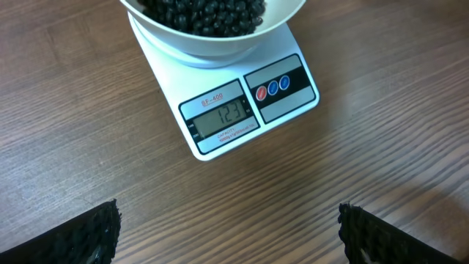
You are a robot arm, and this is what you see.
[request] fingertips to the bean-filled bowl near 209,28, full move in tool frame pls
(in millimetres)
[reply] left: 22 mm / up: 63 mm / forward: 154 mm
[request] Tell me the along-axis distance from the gripper's tips to the display near 229,114. (in millimetres)
[reply] 155 mm
[request] Is my end effector aligned on the display near 229,114 inside 29 mm? (Y/N)
[reply] Y
[request] How close are the fingertips to the small white digital scale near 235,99, distance-wise, in millimetres?
[reply] 162 mm
